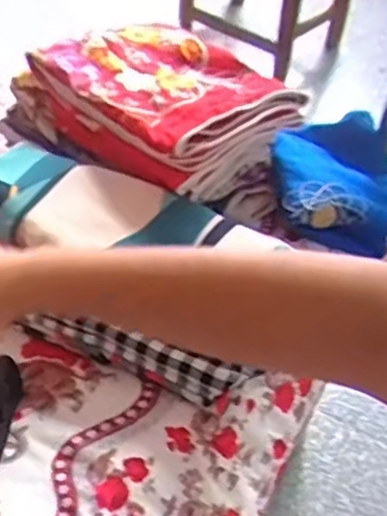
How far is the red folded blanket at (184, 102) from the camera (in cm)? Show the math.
Endpoints: (30, 51), (266, 161)
Actual span ≈ 23.9 cm
Span in the image = sqrt((266 - 30)^2 + (161 - 51)^2) = 260 px
Focal length ≈ 700 px
Depth = focal length * actual span / span in the image = 700 * 23.9 / 260 = 64.3 cm
